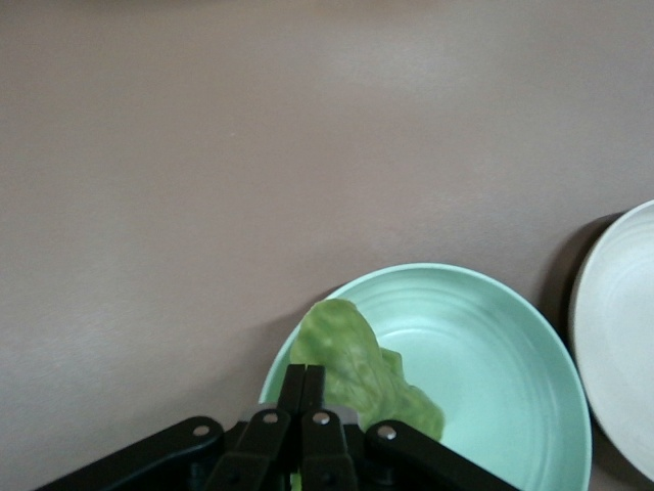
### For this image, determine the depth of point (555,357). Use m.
~0.239 m.

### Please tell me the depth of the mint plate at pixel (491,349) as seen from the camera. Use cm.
~24.9 cm.

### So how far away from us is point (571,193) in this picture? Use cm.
~28.6 cm.

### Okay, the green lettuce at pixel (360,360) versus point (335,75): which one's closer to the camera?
The green lettuce at pixel (360,360).

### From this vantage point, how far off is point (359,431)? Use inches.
~4.7 in.

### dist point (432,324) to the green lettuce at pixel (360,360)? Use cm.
~9.7 cm.

